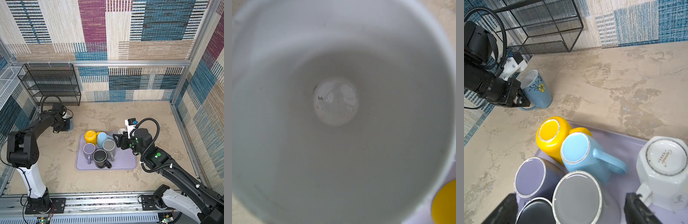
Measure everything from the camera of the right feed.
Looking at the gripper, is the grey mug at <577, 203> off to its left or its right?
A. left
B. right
B. right

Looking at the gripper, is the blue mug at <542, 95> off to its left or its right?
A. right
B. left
B. left

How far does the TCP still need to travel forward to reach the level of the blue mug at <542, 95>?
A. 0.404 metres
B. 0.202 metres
A. 0.404 metres

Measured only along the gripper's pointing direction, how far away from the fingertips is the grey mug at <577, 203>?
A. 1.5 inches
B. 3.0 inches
B. 3.0 inches

